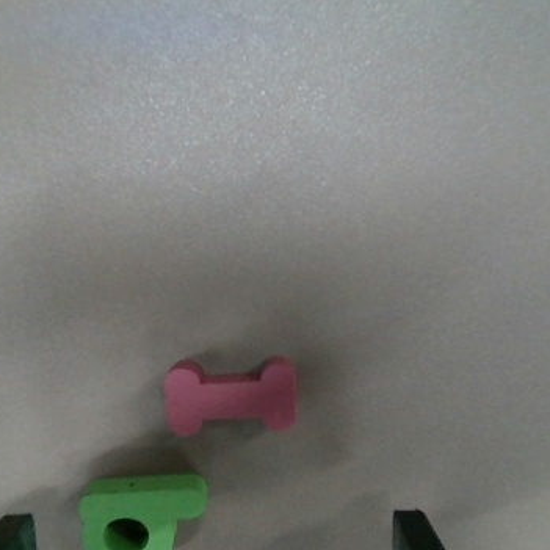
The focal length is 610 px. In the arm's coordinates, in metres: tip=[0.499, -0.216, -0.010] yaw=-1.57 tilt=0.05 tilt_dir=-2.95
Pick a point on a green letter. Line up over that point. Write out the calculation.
Green letter: at (140, 521)
Going straight down, the gripper lands at: (215, 522)
Offset right in the image ≈ -0.019 m
Offset up in the image ≈ 0.005 m
Image right, in the arm's axes = (cos(yaw), sin(yaw)) = (cos(-1.57), sin(-1.57)) = (0.001, -1.000)
Image up, in the arm's axes = (-sin(yaw), cos(yaw)) = (1.000, 0.001)
Move = offset right * image right + offset up * image up = -0.019 * (0.001, -1.000) + 0.005 * (1.000, 0.001) = (0.005, 0.019) m
Target = tip + move = (0.499, -0.216) + (0.005, 0.019) = (0.504, -0.197) m
Distance to move = sqrt(0.005^2 + 0.019^2) = 0.01965 m
Lined up before moving (within 0.02 m)? 0.01965 < 0.02, so yes
